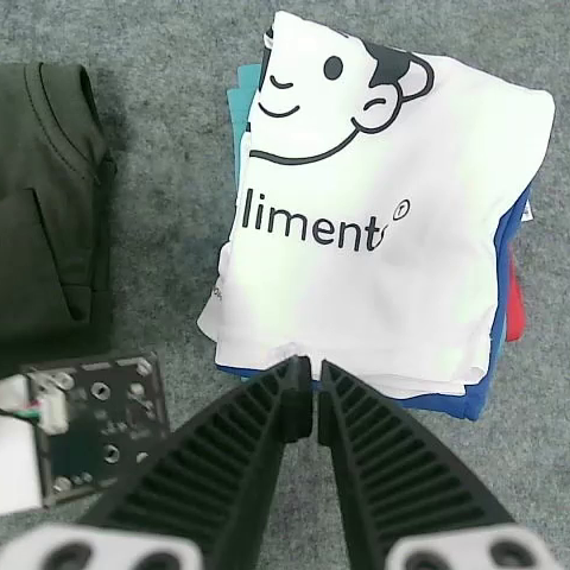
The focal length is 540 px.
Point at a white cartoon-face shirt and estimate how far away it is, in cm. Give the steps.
Location: (372, 215)
Opposite edges: (237, 188), (511, 242)
Size in pixels = sqrt((511 - 237)^2 + (242 - 188)^2) = 279 px
Actual size: about 13.6 cm
Depth = focal length * actual size / size in pixels = 540 * 13.6 / 279 = 26.3 cm
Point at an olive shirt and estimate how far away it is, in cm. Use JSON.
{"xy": [21, 201], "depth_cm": 27.2}
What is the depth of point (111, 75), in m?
0.30
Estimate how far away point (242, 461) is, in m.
0.10
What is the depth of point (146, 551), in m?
0.07
